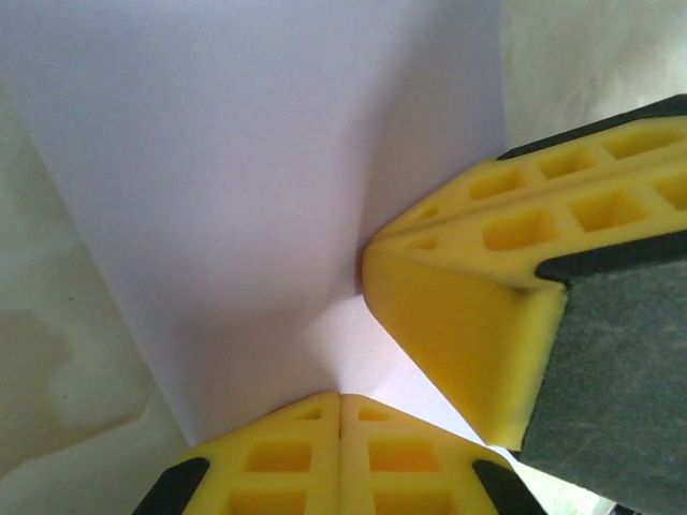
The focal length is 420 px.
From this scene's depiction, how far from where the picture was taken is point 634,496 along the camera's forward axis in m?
0.066

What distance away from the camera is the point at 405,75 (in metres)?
0.081

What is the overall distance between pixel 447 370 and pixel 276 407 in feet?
0.114

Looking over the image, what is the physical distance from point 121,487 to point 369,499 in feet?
0.140

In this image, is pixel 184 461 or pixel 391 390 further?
pixel 391 390

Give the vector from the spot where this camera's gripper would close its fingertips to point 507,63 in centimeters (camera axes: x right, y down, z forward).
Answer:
(3.9, -8.1, 0.5)

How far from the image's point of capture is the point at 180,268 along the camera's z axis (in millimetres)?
65

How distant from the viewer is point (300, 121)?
7.1 cm

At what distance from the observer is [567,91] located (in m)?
0.117

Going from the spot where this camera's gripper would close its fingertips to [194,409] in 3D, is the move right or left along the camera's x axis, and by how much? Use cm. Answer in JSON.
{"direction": "left", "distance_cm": 2.5}

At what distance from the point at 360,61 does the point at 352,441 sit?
0.065 m

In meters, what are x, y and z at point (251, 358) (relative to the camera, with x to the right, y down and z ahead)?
(-0.016, 0.018, 0.078)

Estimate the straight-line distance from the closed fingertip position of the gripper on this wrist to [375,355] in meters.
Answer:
0.015

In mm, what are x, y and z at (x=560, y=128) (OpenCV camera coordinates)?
(64, -38, 119)

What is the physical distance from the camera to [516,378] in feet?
0.196

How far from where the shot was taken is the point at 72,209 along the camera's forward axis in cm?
5.5

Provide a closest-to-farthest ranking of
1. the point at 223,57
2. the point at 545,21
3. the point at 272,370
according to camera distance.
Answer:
the point at 223,57, the point at 272,370, the point at 545,21

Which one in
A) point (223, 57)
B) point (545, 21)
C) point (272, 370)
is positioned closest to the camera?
point (223, 57)

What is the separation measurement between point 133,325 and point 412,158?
6.1 cm

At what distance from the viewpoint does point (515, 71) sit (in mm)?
101

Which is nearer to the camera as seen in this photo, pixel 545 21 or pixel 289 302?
pixel 289 302

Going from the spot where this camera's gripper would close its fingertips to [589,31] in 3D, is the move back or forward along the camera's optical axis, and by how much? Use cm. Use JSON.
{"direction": "forward", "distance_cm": 2.2}

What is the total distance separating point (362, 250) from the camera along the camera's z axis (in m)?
0.087

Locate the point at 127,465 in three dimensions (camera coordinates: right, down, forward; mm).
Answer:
(-34, 33, 68)
